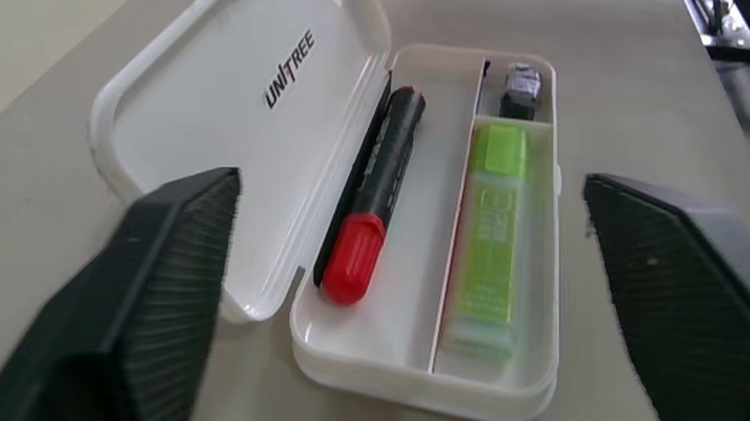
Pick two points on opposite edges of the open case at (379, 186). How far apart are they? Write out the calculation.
Real span ≈ 15.9 cm
Endpoints: (166, 30), (558, 316)
Apparent span = sqrt((558 - 166)^2 + (316 - 30)^2) = 485 px
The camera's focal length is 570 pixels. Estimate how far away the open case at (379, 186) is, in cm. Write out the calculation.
Depth = focal length * real span / apparent span = 570 * 15.9 / 485 = 18.7 cm
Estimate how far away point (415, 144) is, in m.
0.280
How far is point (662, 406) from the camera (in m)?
0.075
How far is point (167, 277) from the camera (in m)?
0.069
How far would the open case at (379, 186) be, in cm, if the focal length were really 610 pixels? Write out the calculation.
Depth = focal length * real span / apparent span = 610 * 15.9 / 485 = 20.0 cm
